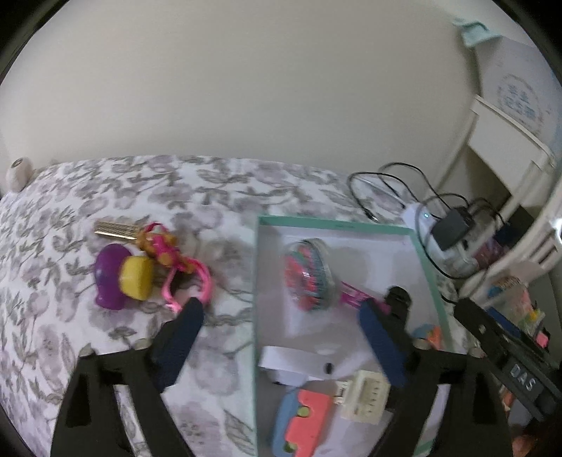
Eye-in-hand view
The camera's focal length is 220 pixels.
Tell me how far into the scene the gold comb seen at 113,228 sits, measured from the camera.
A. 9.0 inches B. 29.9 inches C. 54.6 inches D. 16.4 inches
A.
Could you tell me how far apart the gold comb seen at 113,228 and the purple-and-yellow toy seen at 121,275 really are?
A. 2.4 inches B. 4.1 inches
B.
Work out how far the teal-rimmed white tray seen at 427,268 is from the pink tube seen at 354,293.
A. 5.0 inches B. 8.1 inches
A.
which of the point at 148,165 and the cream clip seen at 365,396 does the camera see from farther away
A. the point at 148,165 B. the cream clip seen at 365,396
A.
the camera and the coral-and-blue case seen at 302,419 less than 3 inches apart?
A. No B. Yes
A.
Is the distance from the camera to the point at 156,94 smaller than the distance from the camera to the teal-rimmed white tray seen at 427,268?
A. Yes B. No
B.
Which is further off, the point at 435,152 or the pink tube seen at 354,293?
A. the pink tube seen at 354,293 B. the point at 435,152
B.
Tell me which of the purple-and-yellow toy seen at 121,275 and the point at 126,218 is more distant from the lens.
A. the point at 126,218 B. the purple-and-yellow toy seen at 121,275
A.
